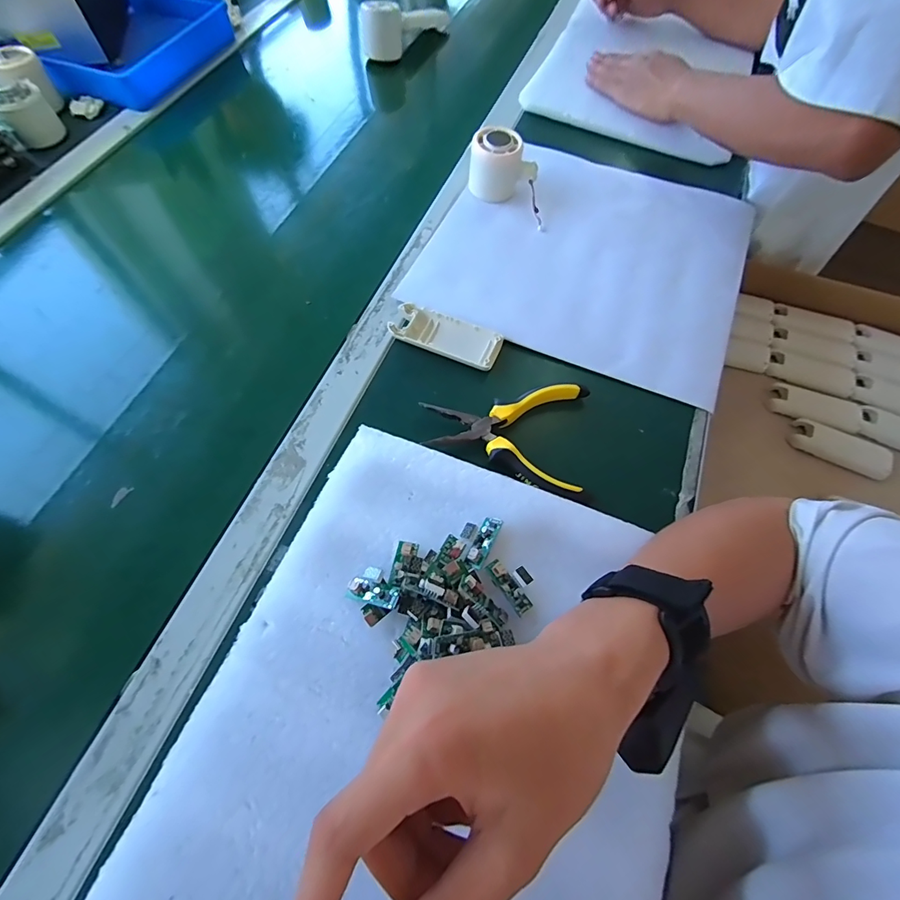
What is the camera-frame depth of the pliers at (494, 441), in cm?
36.7
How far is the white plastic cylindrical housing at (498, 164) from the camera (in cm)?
49.3
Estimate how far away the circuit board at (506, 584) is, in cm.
29.5
